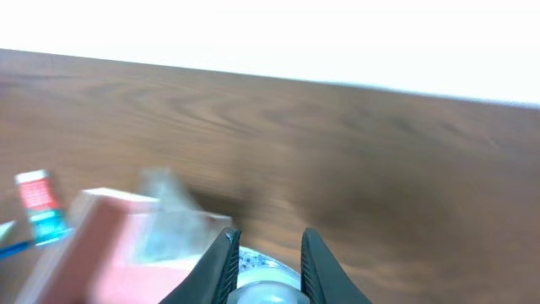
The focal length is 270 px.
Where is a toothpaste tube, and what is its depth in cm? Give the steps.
Pixel: (45, 214)
Endpoints: (27, 210), (57, 201)
Apparent size = √((57 − 27)² + (210 − 201)²) = 31 px
True size ≈ 5.3 cm
Distance = focal length × true size ÷ apparent size = 270 × 5.3 ÷ 31 = 46.2 cm
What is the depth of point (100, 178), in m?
0.477
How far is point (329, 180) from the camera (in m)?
0.439
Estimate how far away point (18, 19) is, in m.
0.587
